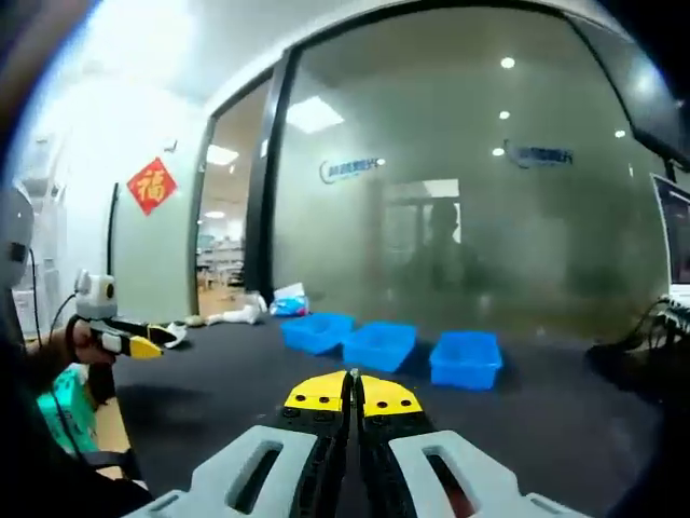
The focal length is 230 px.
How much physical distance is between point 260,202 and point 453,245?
0.800 metres

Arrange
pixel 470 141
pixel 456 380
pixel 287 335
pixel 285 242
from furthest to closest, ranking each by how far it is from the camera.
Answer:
1. pixel 285 242
2. pixel 470 141
3. pixel 287 335
4. pixel 456 380

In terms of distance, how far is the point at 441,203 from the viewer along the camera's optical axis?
0.607 metres

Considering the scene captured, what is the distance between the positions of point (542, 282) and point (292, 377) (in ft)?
2.121

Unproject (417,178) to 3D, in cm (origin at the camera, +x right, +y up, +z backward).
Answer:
(18.8, 26.5, -63.8)

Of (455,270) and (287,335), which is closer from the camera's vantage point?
(287,335)

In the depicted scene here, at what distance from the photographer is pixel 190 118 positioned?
1.217m

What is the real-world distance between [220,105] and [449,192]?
75.52 inches

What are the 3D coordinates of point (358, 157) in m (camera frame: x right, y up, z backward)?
(0.010, 0.382, -0.735)

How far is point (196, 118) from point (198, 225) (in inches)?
37.66

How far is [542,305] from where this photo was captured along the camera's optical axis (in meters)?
0.464

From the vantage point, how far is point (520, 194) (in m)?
0.489

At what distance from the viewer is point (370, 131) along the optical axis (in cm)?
70.8

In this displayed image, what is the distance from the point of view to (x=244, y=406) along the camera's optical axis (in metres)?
0.251

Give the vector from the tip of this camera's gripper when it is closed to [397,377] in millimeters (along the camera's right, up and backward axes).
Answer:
(63, -143, -242)

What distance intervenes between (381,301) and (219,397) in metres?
0.545

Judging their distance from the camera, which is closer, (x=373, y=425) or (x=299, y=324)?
(x=373, y=425)

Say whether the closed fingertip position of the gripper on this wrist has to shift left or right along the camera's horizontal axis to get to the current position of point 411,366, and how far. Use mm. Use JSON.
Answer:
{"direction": "right", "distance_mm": 99}

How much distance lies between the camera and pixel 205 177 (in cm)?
146.4

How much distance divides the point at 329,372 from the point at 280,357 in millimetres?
123

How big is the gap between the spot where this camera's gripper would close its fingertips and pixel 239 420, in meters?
0.234

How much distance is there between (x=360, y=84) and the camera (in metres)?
0.717

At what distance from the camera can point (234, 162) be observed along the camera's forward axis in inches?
49.38

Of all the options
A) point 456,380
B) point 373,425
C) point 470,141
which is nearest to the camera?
point 373,425

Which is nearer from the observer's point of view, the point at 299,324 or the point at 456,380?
the point at 456,380

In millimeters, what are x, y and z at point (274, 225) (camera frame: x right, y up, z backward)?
(-359, 183, -955)

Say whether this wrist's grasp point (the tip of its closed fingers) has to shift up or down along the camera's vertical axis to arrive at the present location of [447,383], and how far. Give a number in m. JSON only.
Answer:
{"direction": "down", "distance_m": 0.138}
